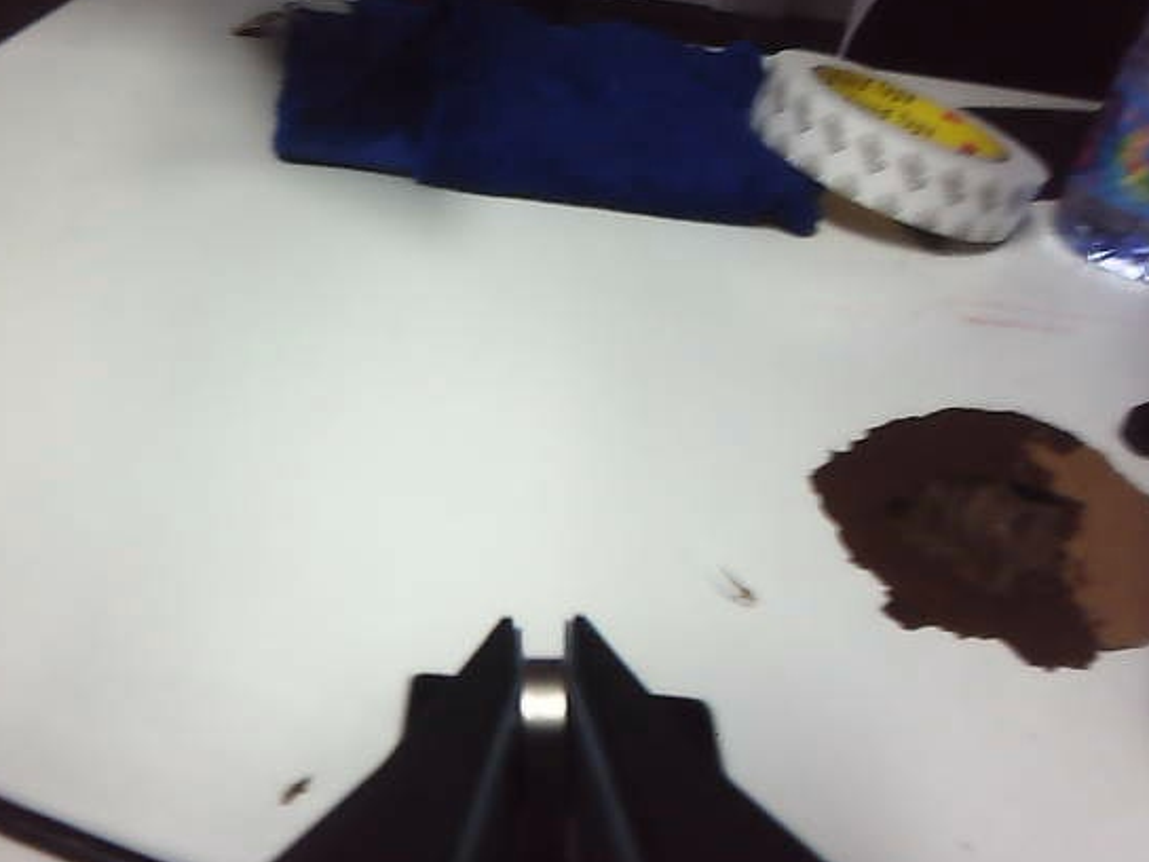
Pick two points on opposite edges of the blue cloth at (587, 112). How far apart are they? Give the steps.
True span ≈ 20.5 cm
Opposite edges: (285, 66), (759, 139)
Span in the image = √((759 - 285)² + (139 - 66)²) = 480 px
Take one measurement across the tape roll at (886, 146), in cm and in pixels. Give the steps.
True span ≈ 11.3 cm
Opposite edges: (760, 86), (1025, 213)
Span in the image = √((1025 - 760)² + (213 - 86)²) = 294 px
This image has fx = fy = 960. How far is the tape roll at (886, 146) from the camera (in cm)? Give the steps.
Distance = focal length · true span / span in the image = 960 · 11.3 / 294 = 36.9 cm
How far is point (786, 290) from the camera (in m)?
0.333
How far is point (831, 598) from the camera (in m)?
0.221
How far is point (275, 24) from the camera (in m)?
0.488
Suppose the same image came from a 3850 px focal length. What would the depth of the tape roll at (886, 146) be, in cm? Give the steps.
Distance = focal length · true span / span in the image = 3850 · 11.3 / 294 = 148.0 cm
